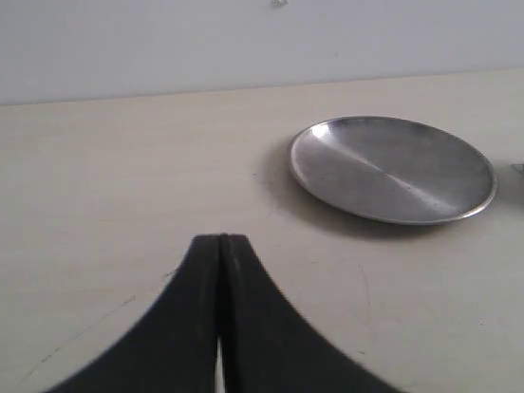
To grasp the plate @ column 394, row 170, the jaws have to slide right.
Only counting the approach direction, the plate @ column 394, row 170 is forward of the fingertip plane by thirty-six centimetres.
